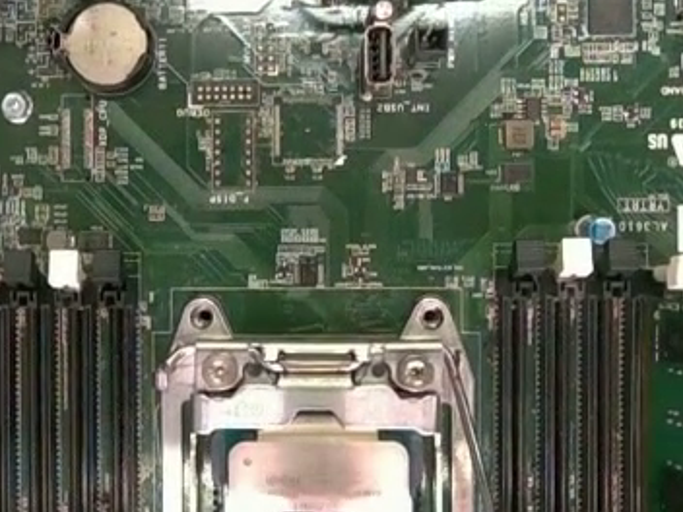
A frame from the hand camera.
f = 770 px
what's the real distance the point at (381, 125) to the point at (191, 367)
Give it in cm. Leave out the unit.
7.5
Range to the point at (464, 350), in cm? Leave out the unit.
19.0
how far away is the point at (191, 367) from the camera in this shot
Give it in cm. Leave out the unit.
18.4
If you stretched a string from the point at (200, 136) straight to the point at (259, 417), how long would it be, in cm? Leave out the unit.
6.9
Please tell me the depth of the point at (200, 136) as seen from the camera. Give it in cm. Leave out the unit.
18.7
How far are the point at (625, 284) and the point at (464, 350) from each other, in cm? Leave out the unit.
4.0
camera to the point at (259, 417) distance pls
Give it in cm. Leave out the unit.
18.1
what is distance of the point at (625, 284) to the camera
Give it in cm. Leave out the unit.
18.5
